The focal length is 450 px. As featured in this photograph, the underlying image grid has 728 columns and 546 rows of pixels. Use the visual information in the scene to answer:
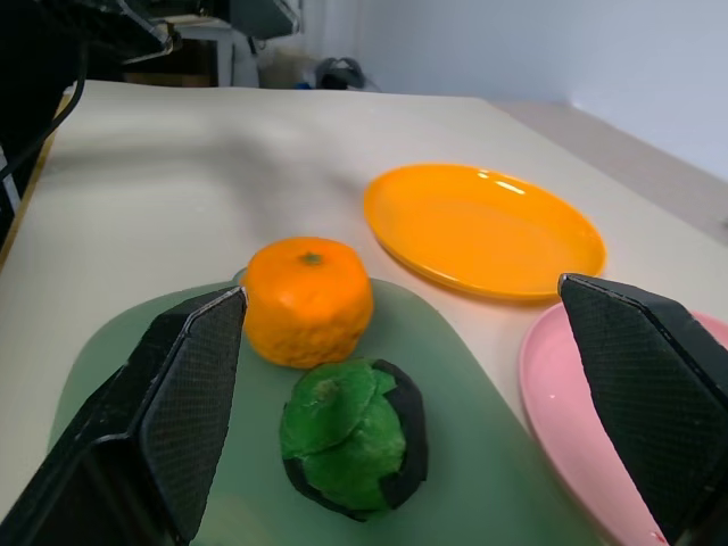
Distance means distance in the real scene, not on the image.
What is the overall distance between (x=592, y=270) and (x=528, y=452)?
18.6 cm

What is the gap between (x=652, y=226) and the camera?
0.46 meters

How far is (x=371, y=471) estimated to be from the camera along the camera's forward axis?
0.546 ft

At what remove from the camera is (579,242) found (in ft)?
1.28

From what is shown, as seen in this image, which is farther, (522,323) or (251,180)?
(251,180)

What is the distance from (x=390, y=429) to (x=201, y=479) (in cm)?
11.0

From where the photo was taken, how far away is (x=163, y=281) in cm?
29.9

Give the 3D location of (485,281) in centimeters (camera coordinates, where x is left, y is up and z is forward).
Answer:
(-9.5, -0.7, 33.7)

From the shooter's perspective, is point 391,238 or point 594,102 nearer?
point 391,238

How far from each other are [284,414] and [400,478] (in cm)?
5.1

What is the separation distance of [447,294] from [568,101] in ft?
2.16

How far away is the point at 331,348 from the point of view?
22.5 centimetres

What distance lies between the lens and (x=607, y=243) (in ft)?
1.37

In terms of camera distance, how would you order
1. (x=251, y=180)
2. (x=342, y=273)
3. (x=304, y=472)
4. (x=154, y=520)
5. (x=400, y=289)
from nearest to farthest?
(x=154, y=520) → (x=304, y=472) → (x=342, y=273) → (x=400, y=289) → (x=251, y=180)

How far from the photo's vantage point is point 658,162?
63.0 centimetres

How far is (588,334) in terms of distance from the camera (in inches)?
3.59

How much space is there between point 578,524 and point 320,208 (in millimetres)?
298

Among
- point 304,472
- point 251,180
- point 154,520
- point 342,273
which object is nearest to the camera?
point 154,520

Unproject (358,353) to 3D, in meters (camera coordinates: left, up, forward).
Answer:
(0.000, -0.047, 0.261)

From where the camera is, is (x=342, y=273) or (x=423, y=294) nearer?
(x=342, y=273)

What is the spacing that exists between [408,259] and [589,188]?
12.51 inches

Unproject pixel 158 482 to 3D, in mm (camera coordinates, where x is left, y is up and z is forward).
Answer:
(27, -29, 60)

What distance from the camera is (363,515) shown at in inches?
7.07
